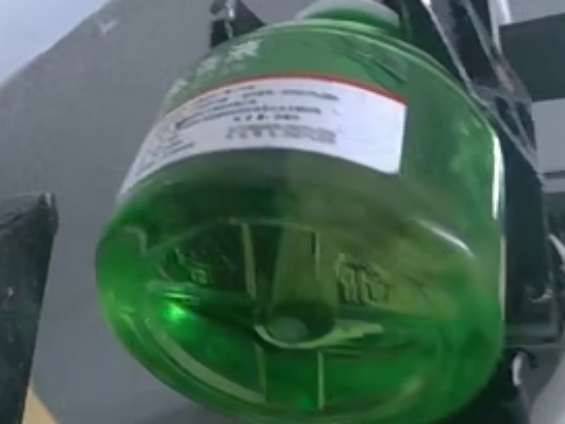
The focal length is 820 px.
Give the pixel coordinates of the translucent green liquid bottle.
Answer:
(308, 258)

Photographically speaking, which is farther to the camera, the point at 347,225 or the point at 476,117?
the point at 476,117

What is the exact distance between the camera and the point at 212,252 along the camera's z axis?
0.310 feet

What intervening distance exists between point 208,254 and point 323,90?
0.078ft

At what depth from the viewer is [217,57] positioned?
0.387 feet

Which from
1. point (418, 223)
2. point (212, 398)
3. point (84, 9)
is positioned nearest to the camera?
point (418, 223)

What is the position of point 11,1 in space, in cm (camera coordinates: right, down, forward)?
(-18.7, -14.5, 55.4)

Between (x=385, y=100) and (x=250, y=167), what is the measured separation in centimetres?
2.0

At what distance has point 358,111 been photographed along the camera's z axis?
0.10 m

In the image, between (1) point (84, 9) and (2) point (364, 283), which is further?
(1) point (84, 9)

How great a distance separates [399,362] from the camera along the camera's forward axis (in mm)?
104

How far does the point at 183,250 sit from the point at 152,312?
0.01 metres

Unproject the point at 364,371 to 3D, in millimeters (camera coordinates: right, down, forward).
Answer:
(10, 20, 105)

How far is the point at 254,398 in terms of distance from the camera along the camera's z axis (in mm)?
107

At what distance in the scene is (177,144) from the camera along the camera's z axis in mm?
98

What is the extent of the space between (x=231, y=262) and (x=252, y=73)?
0.03 meters

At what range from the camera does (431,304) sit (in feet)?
0.32

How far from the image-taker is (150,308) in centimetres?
10.1
